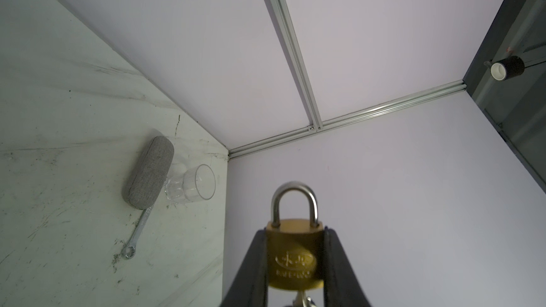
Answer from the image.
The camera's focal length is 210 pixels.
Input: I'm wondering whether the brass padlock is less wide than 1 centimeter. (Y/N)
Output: N
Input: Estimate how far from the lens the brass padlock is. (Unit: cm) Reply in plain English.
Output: Roughly 8.1 centimeters.
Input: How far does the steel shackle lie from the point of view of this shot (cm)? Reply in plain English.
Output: Roughly 10.0 centimeters from the viewpoint.
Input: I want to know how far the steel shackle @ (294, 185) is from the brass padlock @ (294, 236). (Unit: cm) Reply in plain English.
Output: My estimate is 2.3 centimeters.
